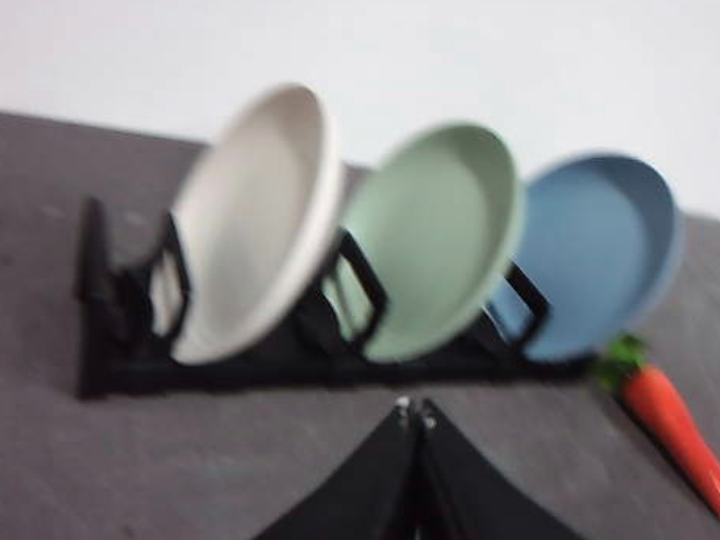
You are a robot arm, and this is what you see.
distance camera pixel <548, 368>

about 592 mm

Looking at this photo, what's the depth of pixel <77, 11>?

about 716 mm

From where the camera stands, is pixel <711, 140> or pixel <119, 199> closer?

pixel <119, 199>

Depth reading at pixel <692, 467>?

about 532 mm

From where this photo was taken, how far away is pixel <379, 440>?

about 111 mm

